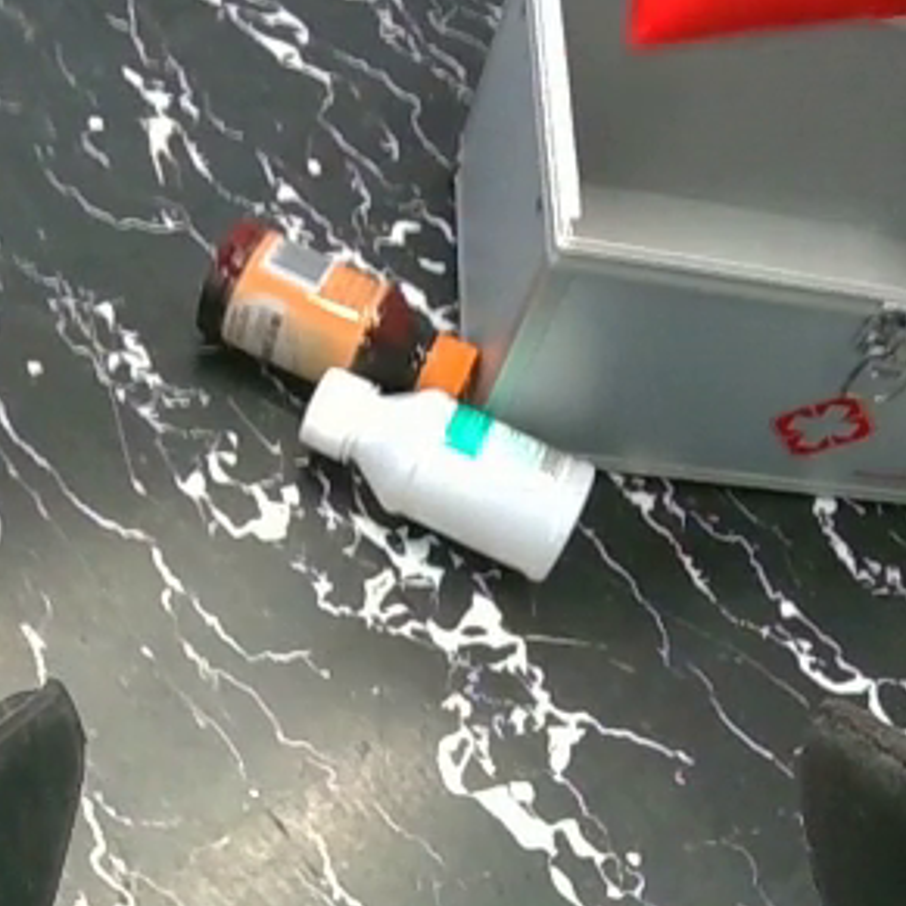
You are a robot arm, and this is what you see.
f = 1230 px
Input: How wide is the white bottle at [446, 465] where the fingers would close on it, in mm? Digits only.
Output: 43
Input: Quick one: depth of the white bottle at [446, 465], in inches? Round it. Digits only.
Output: 16
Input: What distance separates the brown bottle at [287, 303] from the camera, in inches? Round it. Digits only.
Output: 17
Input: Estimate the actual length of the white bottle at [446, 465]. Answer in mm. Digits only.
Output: 98
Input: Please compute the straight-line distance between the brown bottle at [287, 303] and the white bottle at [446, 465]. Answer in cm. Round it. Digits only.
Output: 8
